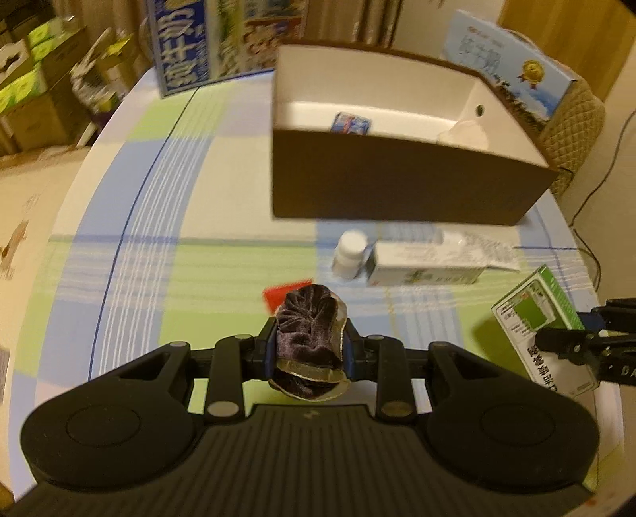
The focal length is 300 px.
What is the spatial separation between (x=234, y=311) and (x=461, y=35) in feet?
2.121

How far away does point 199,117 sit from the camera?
1.329 ft

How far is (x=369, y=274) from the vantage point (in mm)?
286

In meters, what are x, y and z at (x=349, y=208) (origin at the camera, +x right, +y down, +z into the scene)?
(0.040, -0.046, 0.309)

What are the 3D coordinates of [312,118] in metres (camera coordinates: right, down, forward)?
(0.002, -0.206, 0.424)

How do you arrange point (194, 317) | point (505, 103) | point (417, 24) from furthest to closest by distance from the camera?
1. point (417, 24)
2. point (505, 103)
3. point (194, 317)

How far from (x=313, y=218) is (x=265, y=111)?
224 mm

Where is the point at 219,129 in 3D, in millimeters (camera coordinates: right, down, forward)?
(-133, -179, 392)

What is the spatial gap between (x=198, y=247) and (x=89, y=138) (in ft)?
3.325

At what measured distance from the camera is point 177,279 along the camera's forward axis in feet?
0.891

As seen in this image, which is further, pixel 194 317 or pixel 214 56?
pixel 214 56

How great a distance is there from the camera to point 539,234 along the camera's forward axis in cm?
36.0

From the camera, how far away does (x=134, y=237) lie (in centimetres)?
28.9

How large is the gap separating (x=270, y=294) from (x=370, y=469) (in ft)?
0.763

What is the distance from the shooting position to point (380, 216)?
0.327 metres

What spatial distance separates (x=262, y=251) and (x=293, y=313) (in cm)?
16.4

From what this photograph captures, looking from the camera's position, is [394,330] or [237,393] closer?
[237,393]

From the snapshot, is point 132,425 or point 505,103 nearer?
point 132,425

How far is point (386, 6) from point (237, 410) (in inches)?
59.89

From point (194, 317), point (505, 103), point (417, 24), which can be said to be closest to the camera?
point (194, 317)

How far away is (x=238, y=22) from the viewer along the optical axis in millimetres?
378

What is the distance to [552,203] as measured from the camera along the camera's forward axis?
40.6cm

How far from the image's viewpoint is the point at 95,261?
26.7 cm
